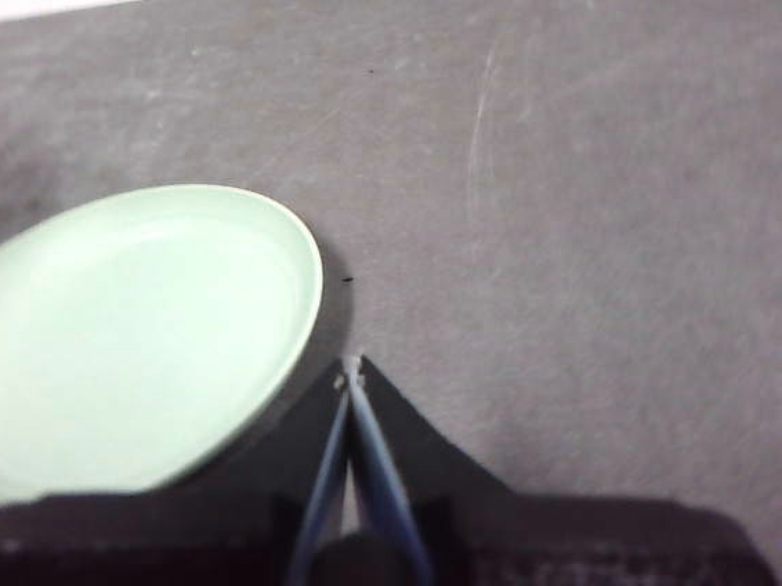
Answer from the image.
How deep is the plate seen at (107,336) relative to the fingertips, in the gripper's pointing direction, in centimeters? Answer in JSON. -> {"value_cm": 15.4}
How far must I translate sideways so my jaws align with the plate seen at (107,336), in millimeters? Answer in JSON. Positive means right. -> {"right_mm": -119}
